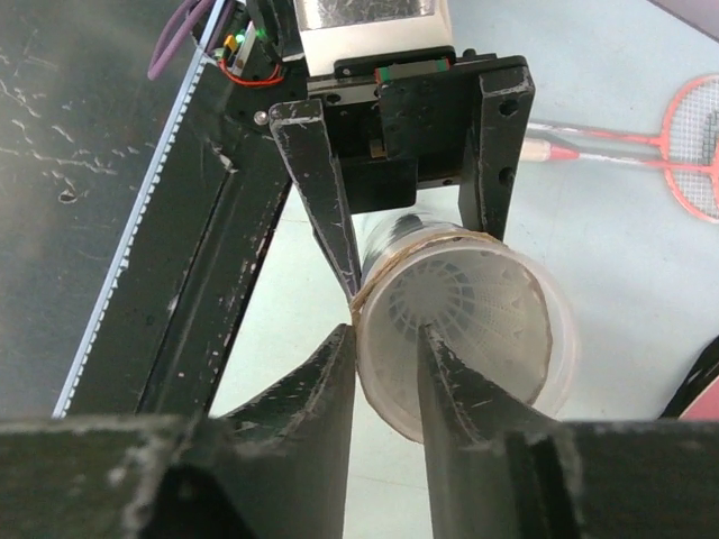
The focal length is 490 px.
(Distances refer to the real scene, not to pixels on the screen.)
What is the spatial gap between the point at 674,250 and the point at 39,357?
29.27 inches

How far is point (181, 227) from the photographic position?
497mm

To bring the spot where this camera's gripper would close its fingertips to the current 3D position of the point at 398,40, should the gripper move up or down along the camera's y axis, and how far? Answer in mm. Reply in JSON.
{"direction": "up", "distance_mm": 108}

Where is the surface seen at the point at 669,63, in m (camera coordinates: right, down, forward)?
(0.410, -0.273, 0.612)

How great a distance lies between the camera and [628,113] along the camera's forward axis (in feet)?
1.97

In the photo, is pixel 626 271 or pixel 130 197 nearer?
pixel 130 197

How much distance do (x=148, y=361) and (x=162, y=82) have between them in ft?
0.91

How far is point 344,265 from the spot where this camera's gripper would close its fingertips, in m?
0.08

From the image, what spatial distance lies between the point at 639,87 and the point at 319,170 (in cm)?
58.5

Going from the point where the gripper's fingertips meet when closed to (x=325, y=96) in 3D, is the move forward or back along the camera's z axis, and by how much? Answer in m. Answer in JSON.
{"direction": "forward", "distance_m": 0.051}

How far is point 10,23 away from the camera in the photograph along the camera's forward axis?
0.47 metres

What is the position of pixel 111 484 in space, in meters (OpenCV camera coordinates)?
(-0.016, 0.014, 0.033)

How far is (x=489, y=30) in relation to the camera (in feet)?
1.85

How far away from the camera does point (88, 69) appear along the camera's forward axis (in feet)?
1.58

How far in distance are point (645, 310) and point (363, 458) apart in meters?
0.65

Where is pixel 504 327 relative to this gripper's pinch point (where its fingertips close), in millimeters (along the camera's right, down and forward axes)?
(43, 2, 17)

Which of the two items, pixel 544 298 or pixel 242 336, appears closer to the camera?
pixel 544 298

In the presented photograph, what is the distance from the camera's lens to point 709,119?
2.031 ft

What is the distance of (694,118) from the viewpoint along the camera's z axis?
2.018 ft

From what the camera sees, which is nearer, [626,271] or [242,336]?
[242,336]

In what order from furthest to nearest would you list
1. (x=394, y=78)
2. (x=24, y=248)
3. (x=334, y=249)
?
(x=24, y=248) → (x=334, y=249) → (x=394, y=78)

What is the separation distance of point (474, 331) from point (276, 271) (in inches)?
14.45

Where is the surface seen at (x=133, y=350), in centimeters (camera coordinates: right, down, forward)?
(-22.2, 8.0, 48.8)

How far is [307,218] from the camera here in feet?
1.72

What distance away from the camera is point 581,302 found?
0.59m

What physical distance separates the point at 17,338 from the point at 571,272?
59.9cm

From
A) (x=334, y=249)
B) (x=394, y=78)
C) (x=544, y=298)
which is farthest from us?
(x=334, y=249)
